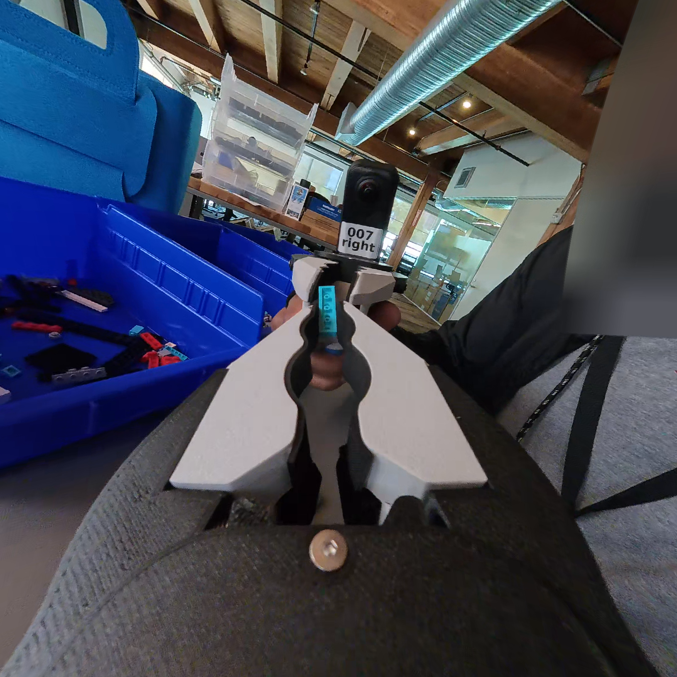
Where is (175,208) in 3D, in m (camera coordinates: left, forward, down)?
(0.268, 0.498, -0.213)

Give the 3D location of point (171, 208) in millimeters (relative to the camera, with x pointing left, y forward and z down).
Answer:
(270, 490, -209)

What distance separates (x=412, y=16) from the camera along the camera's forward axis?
2.906m

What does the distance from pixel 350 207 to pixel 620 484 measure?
306mm

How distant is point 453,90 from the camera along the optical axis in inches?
171.01

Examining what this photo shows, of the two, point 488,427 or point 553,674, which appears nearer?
point 553,674

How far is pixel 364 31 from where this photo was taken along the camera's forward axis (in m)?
3.782

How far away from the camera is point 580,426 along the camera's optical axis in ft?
0.903

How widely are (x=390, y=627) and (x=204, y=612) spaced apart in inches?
1.02

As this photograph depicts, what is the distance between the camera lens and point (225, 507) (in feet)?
0.199

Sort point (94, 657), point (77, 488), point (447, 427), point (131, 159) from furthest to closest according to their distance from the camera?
point (131, 159) → point (77, 488) → point (447, 427) → point (94, 657)

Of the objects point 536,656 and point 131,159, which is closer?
point 536,656

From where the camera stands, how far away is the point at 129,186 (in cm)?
43.7

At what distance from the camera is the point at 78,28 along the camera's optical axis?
4663mm

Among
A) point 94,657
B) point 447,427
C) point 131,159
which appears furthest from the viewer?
point 131,159

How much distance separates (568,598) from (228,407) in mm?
75

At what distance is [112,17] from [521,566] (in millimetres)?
585

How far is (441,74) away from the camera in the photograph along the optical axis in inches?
111.06

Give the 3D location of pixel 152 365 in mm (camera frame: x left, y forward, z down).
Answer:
(175, 283, 24)

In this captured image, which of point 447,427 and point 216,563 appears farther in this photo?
point 447,427

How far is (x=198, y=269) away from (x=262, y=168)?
142.7cm

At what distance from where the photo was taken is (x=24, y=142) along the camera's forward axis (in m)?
0.380

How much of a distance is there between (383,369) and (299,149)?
1739 millimetres
